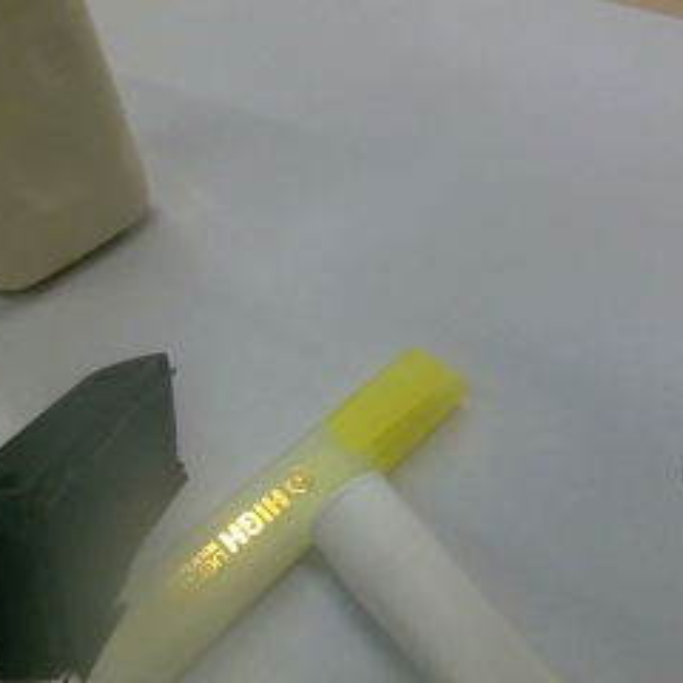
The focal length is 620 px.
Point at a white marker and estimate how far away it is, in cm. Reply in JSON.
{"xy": [431, 590], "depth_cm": 13.8}
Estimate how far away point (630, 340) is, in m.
0.21
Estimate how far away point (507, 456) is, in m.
0.18
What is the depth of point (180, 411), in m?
0.20
